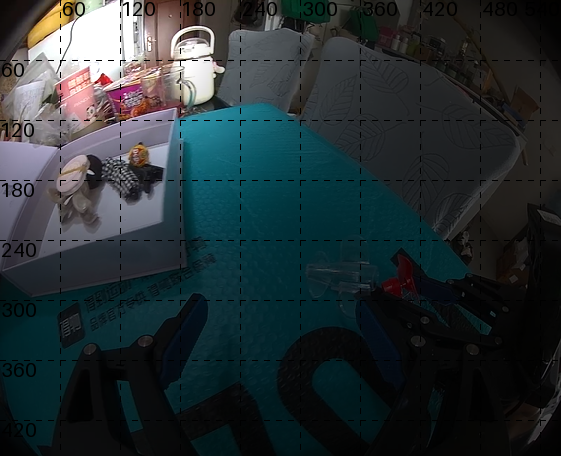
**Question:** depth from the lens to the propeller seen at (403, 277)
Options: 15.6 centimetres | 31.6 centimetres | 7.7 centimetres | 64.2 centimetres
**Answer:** 15.6 centimetres

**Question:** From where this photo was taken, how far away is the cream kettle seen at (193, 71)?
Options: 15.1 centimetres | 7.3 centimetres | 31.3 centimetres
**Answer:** 31.3 centimetres

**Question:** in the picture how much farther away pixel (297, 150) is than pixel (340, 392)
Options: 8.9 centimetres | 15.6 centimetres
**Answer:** 15.6 centimetres

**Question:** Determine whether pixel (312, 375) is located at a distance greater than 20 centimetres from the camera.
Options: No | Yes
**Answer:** No

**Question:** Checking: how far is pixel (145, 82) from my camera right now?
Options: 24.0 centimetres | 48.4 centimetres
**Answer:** 24.0 centimetres

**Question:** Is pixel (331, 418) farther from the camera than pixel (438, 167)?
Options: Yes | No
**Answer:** No

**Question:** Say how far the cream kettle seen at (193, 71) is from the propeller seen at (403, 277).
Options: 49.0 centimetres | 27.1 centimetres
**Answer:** 49.0 centimetres

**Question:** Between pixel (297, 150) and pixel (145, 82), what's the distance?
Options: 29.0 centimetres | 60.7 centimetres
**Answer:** 29.0 centimetres

